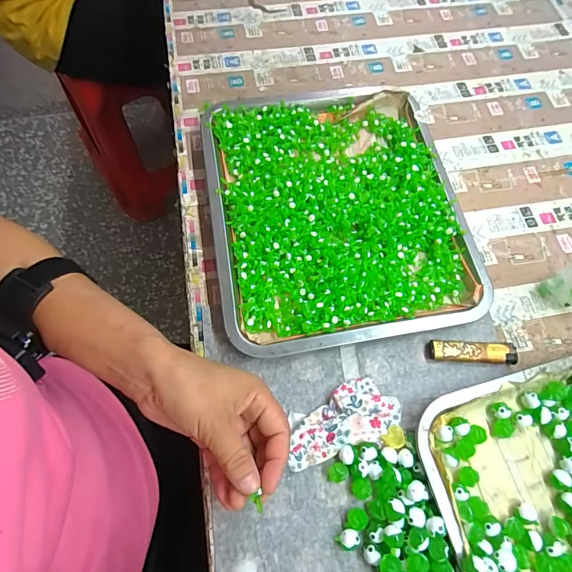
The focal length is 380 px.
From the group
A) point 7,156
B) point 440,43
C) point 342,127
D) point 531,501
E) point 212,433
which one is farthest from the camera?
point 7,156

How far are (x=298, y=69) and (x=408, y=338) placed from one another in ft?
1.277

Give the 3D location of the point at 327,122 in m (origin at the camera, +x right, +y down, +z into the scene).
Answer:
(0.052, -0.198, 0.465)

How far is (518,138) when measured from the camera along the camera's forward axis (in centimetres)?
46.5

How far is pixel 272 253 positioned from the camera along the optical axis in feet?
1.260

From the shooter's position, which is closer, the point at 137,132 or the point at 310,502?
the point at 310,502

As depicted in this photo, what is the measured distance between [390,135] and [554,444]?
1.195ft

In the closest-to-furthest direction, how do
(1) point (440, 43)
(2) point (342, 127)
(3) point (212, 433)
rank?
(3) point (212, 433), (2) point (342, 127), (1) point (440, 43)

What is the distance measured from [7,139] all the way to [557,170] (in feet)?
5.338

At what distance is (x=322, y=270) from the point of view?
0.370 metres

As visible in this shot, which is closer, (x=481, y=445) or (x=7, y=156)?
(x=481, y=445)

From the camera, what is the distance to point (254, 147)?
442 millimetres

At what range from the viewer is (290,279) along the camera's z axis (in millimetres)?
376

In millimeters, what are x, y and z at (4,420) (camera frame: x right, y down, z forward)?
(-144, 69, 203)

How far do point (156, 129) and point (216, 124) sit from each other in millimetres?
1117

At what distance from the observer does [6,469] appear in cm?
20.3

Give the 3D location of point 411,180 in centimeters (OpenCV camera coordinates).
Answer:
(13.6, -11.3, 40.7)

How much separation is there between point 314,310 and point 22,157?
141.0cm

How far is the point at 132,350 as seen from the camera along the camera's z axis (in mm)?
286

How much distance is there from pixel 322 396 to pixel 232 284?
0.441 ft

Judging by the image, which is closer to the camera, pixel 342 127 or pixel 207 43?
pixel 342 127

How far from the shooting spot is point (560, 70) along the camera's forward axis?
1.682ft

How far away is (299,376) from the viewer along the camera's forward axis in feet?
1.145
